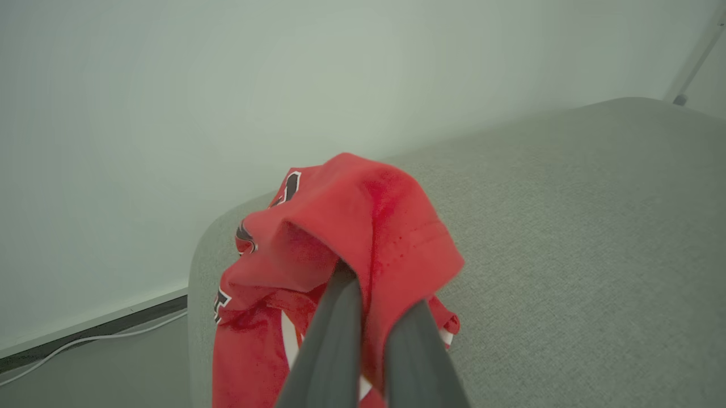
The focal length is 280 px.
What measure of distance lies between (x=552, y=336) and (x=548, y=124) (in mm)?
359

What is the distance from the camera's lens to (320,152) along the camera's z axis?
1.571 feet

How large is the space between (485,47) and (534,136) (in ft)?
0.53

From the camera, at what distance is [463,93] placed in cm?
48.3

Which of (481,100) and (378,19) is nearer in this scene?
(378,19)

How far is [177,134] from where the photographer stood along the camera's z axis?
15.06 inches

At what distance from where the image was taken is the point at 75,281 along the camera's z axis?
0.47m

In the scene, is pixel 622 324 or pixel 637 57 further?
pixel 637 57

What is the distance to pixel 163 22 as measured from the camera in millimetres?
297

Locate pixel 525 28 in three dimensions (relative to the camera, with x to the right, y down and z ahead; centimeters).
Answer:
(25.4, -27.6, 42.9)

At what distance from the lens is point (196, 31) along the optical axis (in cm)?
31.4

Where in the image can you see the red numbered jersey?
(363, 215)

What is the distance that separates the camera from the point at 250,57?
0.35m

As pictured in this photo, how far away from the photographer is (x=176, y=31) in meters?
0.31

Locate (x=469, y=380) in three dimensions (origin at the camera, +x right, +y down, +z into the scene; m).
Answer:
(0.071, 0.118, 0.185)

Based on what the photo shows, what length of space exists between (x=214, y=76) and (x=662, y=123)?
2.285 ft

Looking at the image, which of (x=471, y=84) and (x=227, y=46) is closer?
(x=227, y=46)

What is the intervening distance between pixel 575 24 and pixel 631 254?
1.358 feet
